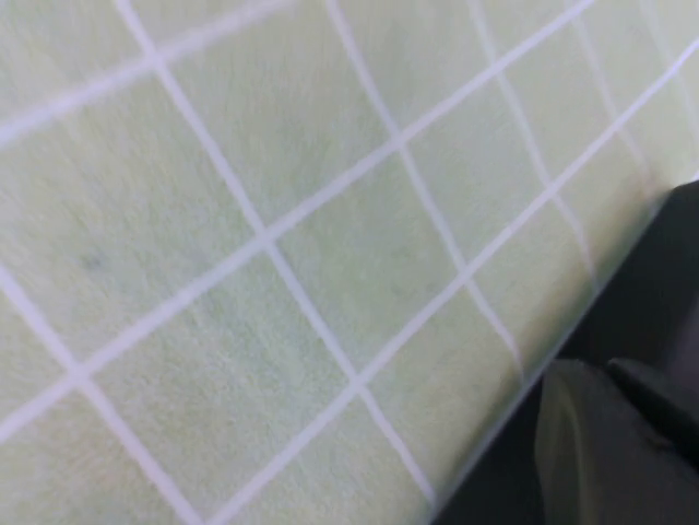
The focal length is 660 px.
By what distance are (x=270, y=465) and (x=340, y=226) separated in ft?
0.182

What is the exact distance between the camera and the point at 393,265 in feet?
0.535

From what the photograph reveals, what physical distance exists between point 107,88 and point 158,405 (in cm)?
6.1

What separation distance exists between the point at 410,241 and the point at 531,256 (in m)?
0.047

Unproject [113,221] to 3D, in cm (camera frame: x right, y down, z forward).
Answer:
(-4.4, -0.9, 12.4)

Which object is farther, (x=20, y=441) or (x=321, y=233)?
(x=321, y=233)

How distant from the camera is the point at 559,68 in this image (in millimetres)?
211

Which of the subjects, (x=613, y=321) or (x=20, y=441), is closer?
(x=20, y=441)

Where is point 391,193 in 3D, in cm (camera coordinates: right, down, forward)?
(1.2, -2.0, 16.5)

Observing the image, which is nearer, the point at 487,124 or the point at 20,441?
the point at 20,441

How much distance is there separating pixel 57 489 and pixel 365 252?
0.081 meters

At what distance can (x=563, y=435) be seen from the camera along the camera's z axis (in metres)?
0.099

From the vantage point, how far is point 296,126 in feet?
0.489

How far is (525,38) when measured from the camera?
202mm

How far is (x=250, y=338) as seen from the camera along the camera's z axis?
0.139m

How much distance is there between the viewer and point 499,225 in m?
0.187

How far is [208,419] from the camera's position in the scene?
0.133m

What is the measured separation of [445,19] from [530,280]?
77mm

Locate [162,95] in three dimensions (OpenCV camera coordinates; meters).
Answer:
(-0.036, -0.035, 0.131)

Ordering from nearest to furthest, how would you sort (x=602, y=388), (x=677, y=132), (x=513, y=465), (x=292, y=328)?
(x=602, y=388) → (x=292, y=328) → (x=513, y=465) → (x=677, y=132)

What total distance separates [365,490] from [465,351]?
0.046 m

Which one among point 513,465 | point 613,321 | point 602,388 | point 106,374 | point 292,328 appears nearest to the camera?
point 602,388

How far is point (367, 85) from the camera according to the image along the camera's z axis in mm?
162
